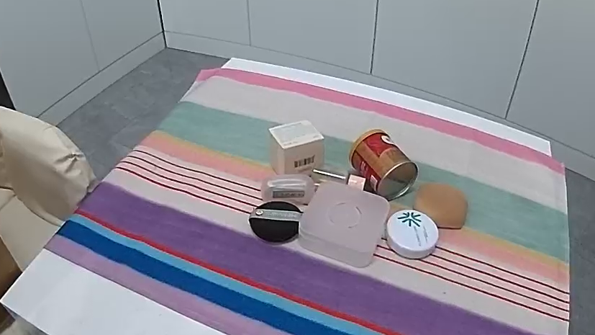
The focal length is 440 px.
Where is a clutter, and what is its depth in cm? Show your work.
Pixel: (344, 202)
Edge pixels: (307, 208), (381, 238)
Span in the image = sqrt((381 - 307)^2 + (238 - 208)^2) = 80 px
True span ≈ 8.1 cm
Distance = focal length * true span / span in the image = 440 * 8.1 / 80 = 44.5 cm
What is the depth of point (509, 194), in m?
0.486
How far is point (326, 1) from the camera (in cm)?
127.1
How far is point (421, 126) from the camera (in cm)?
57.9
